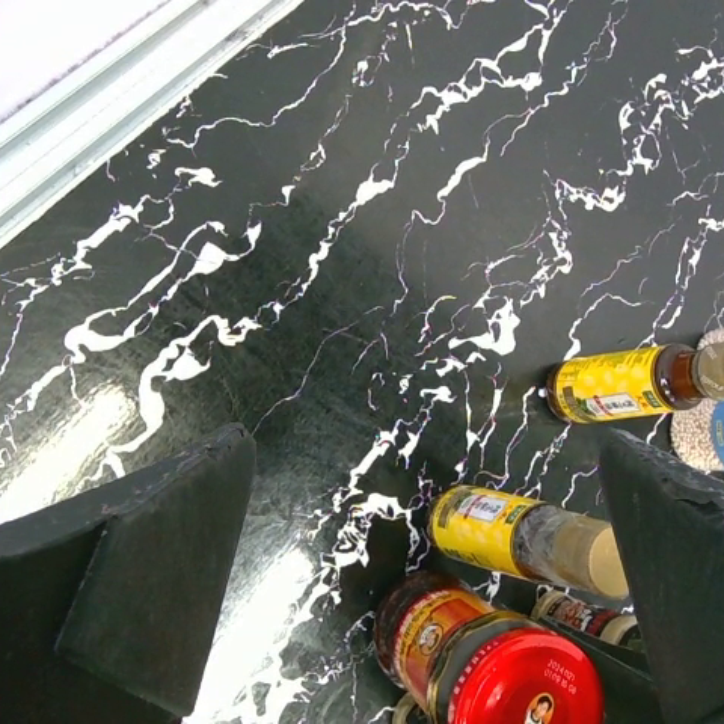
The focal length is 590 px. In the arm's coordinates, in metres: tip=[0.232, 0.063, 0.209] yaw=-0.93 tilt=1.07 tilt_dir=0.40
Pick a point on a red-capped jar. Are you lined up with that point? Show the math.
Red-capped jar: at (474, 662)
Where the gripper would land if lowered straight down: (292, 452)
Gap right in the image ≈ 0.056 m
Gap up in the image ≈ -0.084 m
Image right, in the arm's axes = (cos(yaw), sin(yaw)) = (cos(-0.93), sin(-0.93)) = (0.598, -0.802)
Image up, in the arm's axes = (-sin(yaw), cos(yaw)) = (0.802, 0.598)
Move = gap right × image right + gap up × image up = 0.056 × (0.598, -0.802) + (-0.084) × (0.802, 0.598) = (-0.034, -0.095) m
Target = tip + move = (0.232, 0.063) + (-0.034, -0.095) = (0.198, -0.032) m
Distance to move = √((-0.034)² + (-0.095)²) = 0.101 m
Lined up (within 0.02 m)? 0.101 ≥ 0.02, so no
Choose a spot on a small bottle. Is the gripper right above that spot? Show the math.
Small bottle: at (635, 383)
Where the gripper would land if lowered straight down: (292, 452)
Gap right in the image ≈ 0.171 m
Gap up in the image ≈ 0.038 m
Image right, in the arm's axes = (cos(yaw), sin(yaw)) = (cos(-0.93), sin(-0.93)) = (0.598, -0.802)
Image up, in the arm's axes = (-sin(yaw), cos(yaw)) = (0.802, 0.598)
Move = gap right × image right + gap up × image up = 0.171 × (0.598, -0.802) + 0.038 × (0.802, 0.598) = (0.133, -0.114) m
Target = tip + move = (0.232, 0.063) + (0.133, -0.114) = (0.365, -0.051) m
Distance to move = √(0.133² + (-0.114)²) = 0.175 m
Lined up (within 0.02 m)? 0.175 ≥ 0.02, so no
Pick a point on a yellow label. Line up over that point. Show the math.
Yellow label: at (602, 388)
Where the gripper would land if lowered straight down: (292, 452)
Gap right in the image ≈ 0.169 m
Gap up in the image ≈ 0.040 m
Image right, in the arm's axes = (cos(yaw), sin(yaw)) = (cos(-0.93), sin(-0.93)) = (0.598, -0.802)
Image up, in the arm's axes = (-sin(yaw), cos(yaw)) = (0.802, 0.598)
Move = gap right × image right + gap up × image up = 0.169 × (0.598, -0.802) + 0.040 × (0.802, 0.598) = (0.133, -0.112) m
Target = tip + move = (0.232, 0.063) + (0.133, -0.112) = (0.365, -0.049) m
Distance to move = √(0.133² + (-0.112)²) = 0.174 m
Already lined up (within 0.02 m)? 0.174 ≥ 0.02, so no
